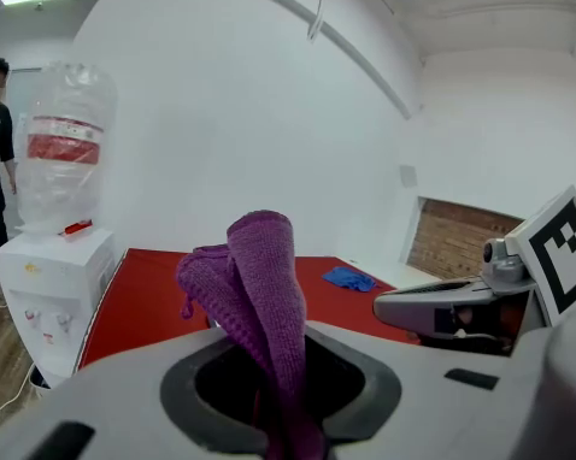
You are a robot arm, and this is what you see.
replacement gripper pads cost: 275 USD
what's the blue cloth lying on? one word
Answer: Table
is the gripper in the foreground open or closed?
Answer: It's closed on a purple cloth.
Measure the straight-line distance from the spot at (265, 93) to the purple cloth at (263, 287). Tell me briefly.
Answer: Just about 92.4 cm.
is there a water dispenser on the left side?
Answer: Yes, a white one.
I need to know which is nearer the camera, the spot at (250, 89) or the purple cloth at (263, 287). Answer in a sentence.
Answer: I'd say the purple cloth at (263, 287).
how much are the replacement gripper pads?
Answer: The replacement gripper pads cost 275 USD.
